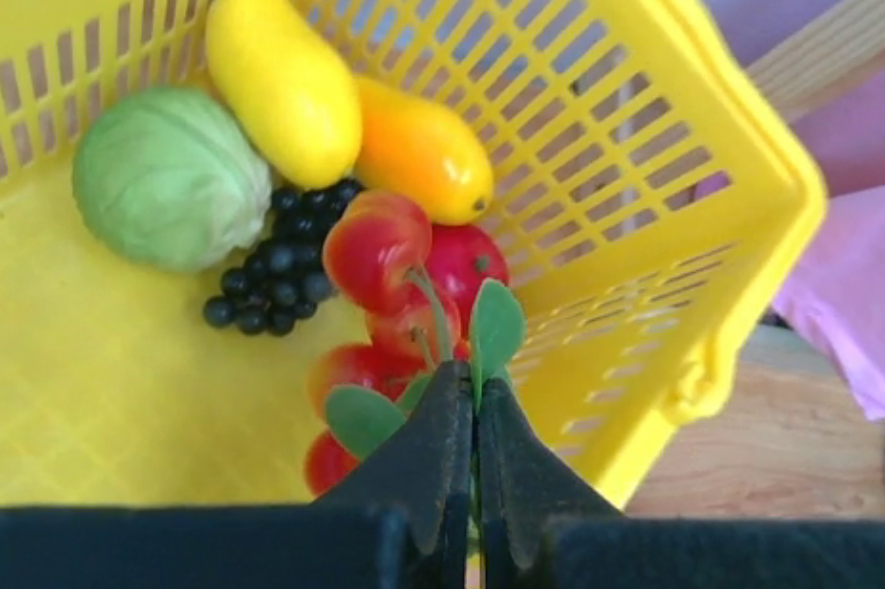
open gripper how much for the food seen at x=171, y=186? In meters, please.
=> My estimate is 0.092m.
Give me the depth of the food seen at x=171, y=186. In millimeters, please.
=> It's 367mm away.
